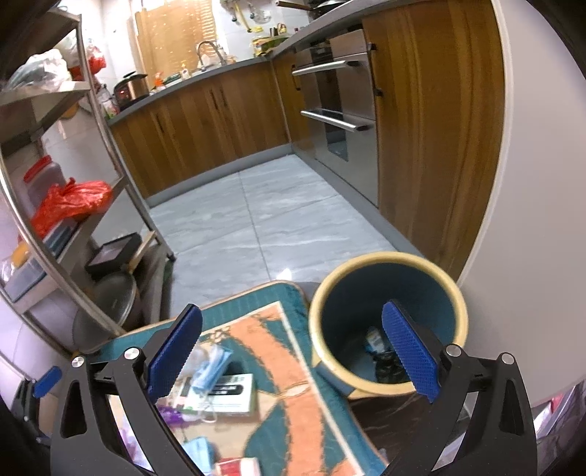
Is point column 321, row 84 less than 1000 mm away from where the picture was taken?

yes

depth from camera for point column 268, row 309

The z-distance from the camera to point column 268, row 309 is 395 mm.

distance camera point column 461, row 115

Seen from the camera, point column 461, row 115 lies at a depth of 278 mm.

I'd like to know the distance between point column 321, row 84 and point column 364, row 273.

The vector from point column 321, row 84 to point column 364, row 273 has a length of 763 mm.

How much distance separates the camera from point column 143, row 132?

The distance between the lens and point column 143, row 132 is 1164 mm.

